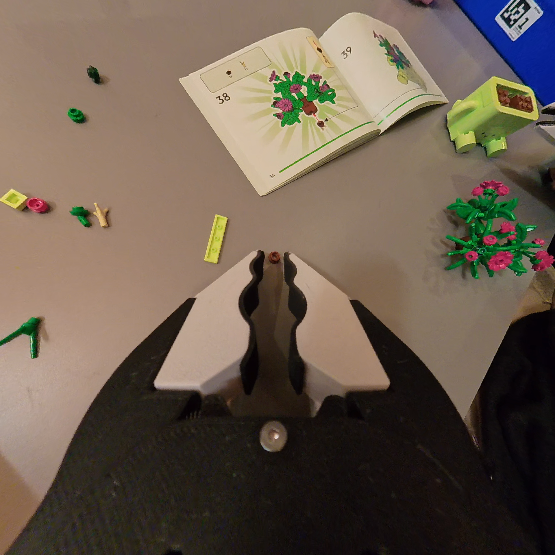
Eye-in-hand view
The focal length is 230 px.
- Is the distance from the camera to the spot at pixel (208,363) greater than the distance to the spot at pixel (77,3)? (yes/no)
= No
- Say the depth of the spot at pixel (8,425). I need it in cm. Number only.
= 10
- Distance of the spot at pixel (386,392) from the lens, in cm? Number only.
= 6
